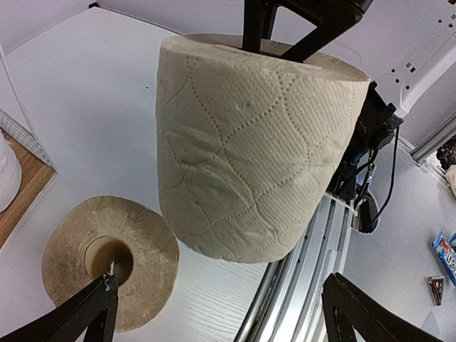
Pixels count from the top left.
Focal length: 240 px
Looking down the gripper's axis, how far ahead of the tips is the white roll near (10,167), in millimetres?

140

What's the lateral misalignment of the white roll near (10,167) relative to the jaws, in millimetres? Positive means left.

264

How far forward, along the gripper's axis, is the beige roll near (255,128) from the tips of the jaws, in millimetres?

20

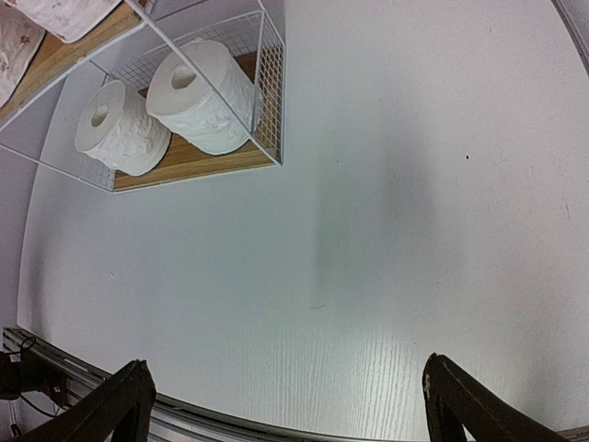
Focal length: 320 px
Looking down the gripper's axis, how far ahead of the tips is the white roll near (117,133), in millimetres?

306

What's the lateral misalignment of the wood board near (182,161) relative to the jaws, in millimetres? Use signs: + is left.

142

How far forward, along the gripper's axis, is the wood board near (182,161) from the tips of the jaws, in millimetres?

354

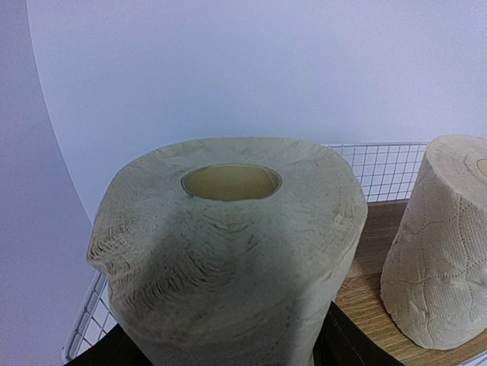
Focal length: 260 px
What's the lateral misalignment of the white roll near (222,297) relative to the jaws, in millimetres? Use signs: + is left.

3

